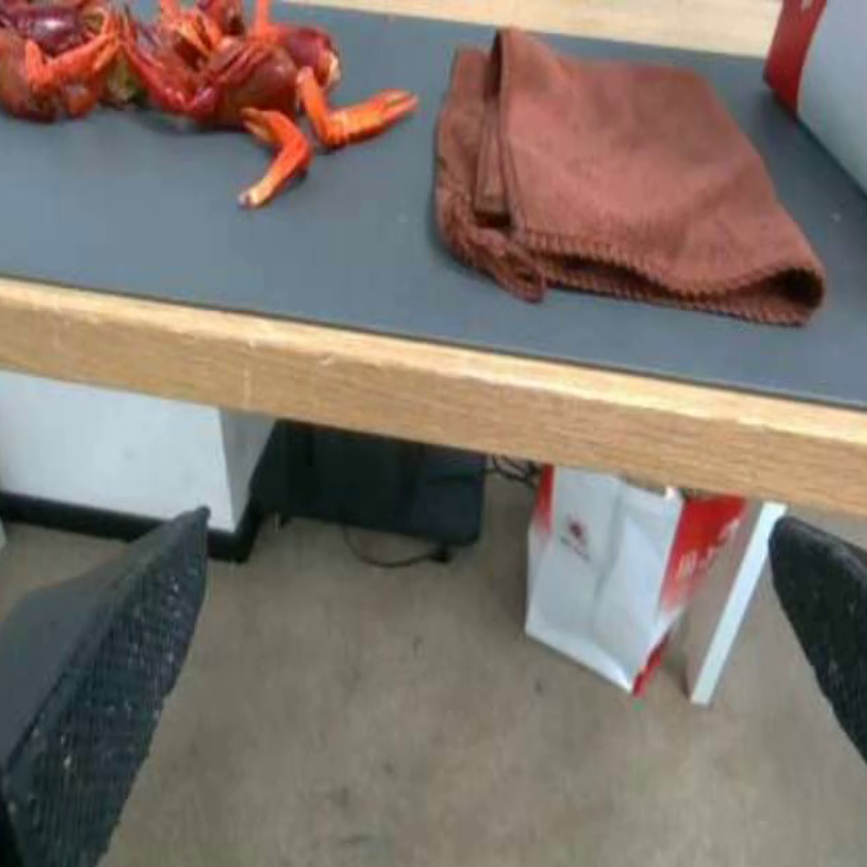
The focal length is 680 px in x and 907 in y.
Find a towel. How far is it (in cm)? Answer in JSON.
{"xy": [606, 181], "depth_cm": 27.3}
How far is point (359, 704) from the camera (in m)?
1.011
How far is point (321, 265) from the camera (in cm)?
24.1
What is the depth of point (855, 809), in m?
0.964
